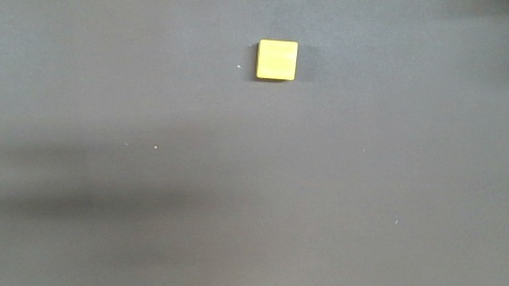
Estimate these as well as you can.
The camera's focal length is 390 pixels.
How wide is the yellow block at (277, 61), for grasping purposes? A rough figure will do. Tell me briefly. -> The span of the yellow block at (277, 61) from edge to edge is 2 inches.
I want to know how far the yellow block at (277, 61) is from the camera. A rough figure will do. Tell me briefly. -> The distance between the lens and the yellow block at (277, 61) is 21 inches.
